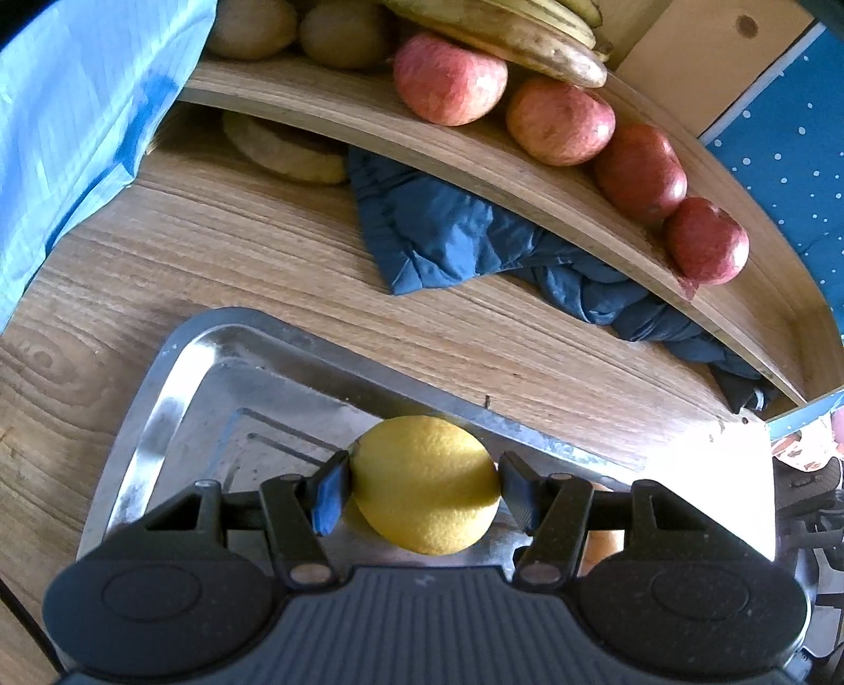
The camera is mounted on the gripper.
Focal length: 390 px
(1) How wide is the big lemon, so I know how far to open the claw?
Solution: Looks like 5.0cm.
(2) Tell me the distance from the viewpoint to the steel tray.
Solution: Roughly 16.3cm from the viewpoint.
